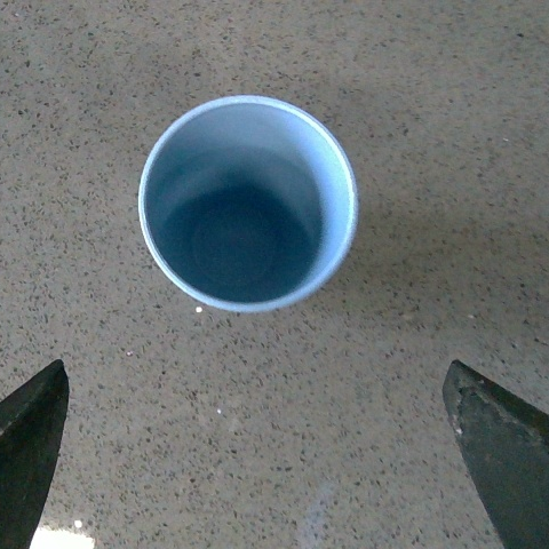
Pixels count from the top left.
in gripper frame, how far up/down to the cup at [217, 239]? down 43 millimeters
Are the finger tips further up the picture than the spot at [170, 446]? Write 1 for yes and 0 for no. 1
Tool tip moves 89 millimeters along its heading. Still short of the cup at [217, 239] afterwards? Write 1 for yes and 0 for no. 1
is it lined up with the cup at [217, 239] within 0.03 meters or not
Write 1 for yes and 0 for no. 0
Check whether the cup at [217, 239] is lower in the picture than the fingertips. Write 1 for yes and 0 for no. 0
